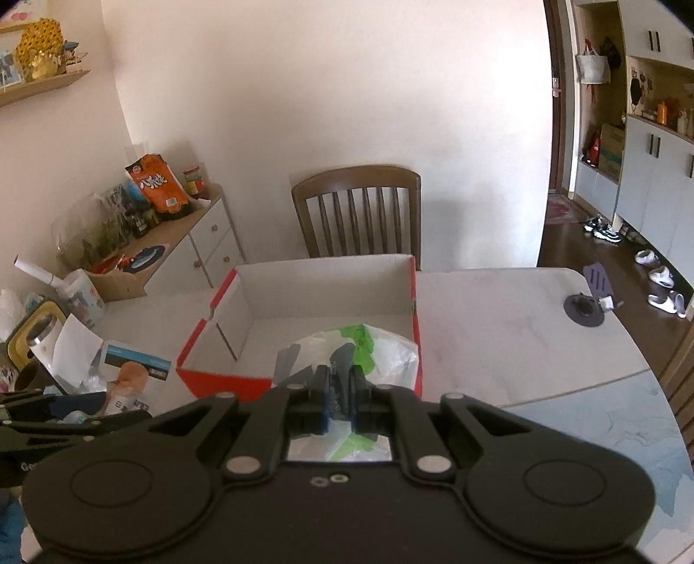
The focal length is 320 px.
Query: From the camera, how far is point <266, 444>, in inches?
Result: 2.5 in from the camera.
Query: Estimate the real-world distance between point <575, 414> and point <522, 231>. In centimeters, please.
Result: About 107.7 cm apart.
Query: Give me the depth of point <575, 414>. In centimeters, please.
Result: Estimated at 30.8 cm.
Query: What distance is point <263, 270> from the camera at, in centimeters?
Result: Approximately 48.9 cm.
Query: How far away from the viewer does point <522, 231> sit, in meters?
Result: It's 1.183 m away.
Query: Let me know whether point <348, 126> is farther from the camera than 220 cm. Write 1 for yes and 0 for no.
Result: 0
